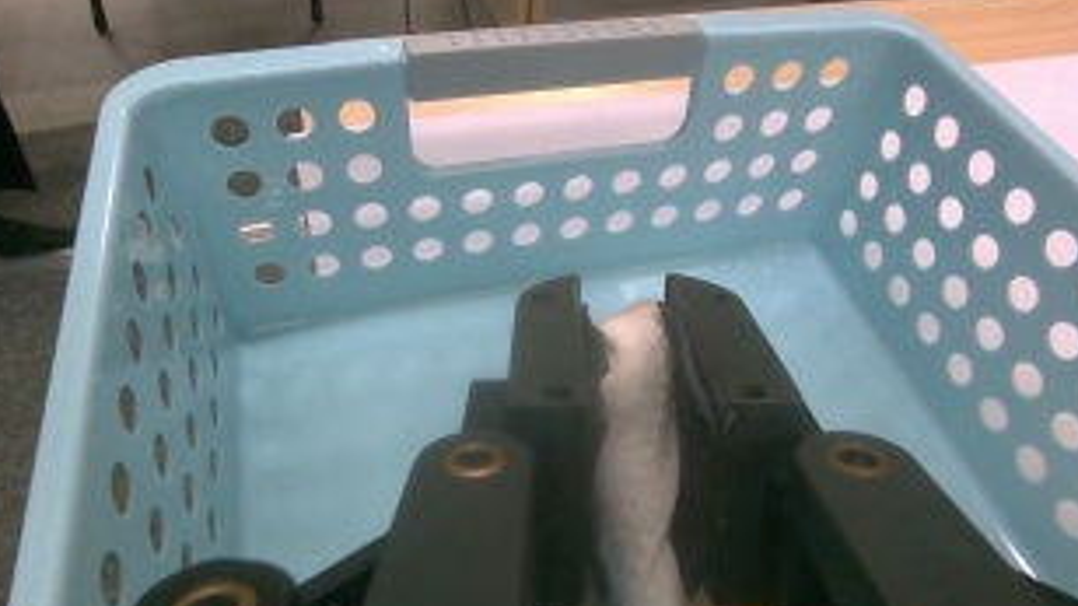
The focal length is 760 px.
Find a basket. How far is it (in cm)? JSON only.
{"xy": [1037, 274], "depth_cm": 18.2}
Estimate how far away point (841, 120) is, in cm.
23.2
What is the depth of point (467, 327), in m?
0.232
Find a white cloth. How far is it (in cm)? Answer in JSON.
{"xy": [638, 453], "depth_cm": 8.5}
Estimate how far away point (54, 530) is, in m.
0.100
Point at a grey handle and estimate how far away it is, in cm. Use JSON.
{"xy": [554, 57], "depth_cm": 19.5}
